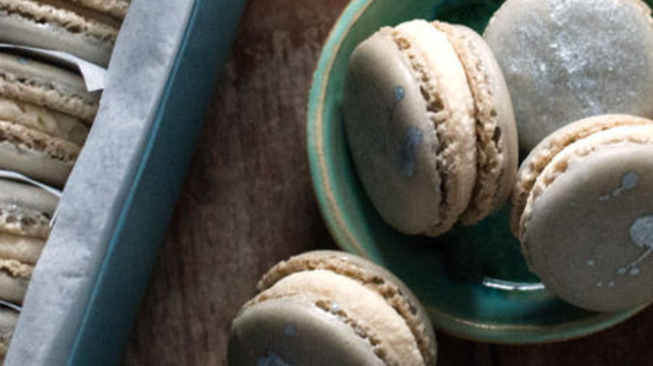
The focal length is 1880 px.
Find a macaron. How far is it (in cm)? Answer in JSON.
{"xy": [430, 126], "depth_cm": 38.1}
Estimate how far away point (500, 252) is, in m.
0.418
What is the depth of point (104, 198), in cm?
38.0
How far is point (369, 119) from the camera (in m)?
0.390
